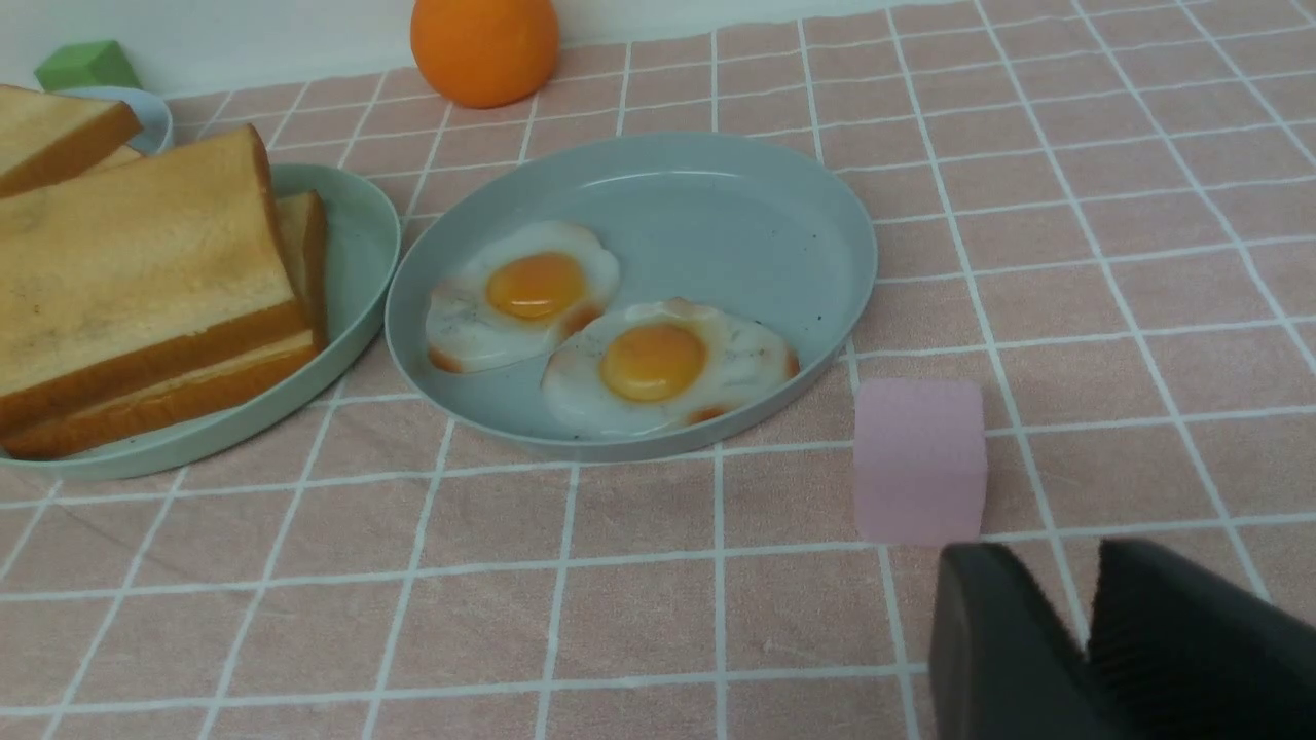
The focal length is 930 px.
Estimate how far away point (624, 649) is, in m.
0.265
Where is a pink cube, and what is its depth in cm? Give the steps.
Location: (920, 440)
Opposite edges: (920, 380), (920, 544)
Apparent size = 544 − 380 = 164 px
Physical size ≈ 4.8 cm
Distance from the camera = focal length × physical size ÷ apparent size = 930 × 4.8 ÷ 164 = 27.2 cm
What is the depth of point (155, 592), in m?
0.303
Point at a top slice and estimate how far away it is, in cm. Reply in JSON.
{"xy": [62, 132], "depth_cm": 46.7}
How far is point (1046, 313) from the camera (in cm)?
33.6
